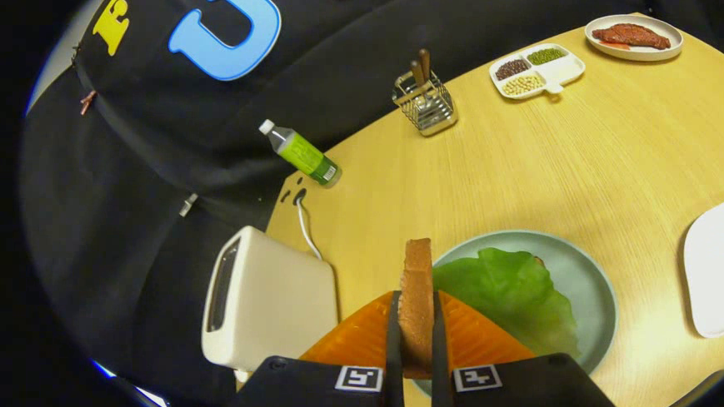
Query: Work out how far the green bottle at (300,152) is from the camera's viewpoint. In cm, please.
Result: It's 55.4 centimetres away.
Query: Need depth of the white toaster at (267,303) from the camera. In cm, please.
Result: 25.7 centimetres, roughly.
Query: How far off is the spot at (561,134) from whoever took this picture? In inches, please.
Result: Approximately 10.2 inches.
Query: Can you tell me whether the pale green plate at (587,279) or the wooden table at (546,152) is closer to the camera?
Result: The pale green plate sits closer.
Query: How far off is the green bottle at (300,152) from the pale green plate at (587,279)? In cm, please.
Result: Somewhere around 53.9 centimetres.
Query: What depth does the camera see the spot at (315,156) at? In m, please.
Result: Around 0.572 metres.
